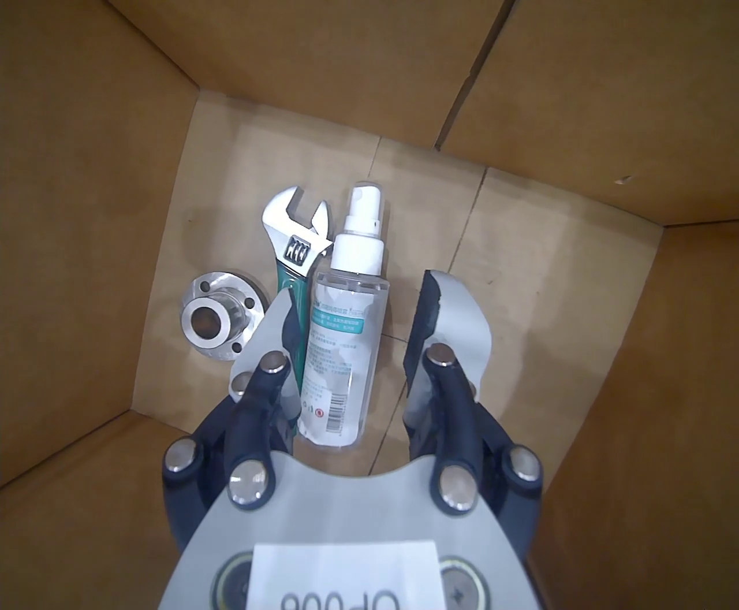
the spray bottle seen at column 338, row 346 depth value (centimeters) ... 13.4
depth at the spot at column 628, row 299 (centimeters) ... 15.1
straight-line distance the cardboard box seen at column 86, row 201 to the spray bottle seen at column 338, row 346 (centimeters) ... 13.8
